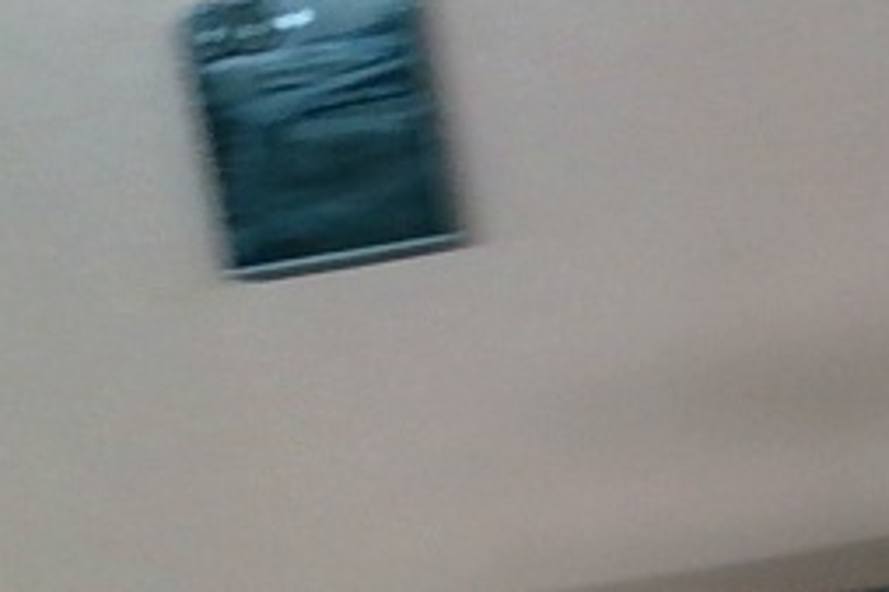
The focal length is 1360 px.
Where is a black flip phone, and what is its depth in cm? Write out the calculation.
Position in the image: (323, 131)
Edge pixels: (206, 147), (437, 104)
Size in pixels = sqrt((437 - 206)^2 + (147 - 104)^2) = 235 px
True size ≈ 7.3 cm
Distance from the camera = focal length * true size / size in pixels = 1360 * 7.3 / 235 = 42.2 cm
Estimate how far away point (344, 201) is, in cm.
42.2
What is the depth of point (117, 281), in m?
0.426
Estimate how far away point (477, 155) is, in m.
0.419
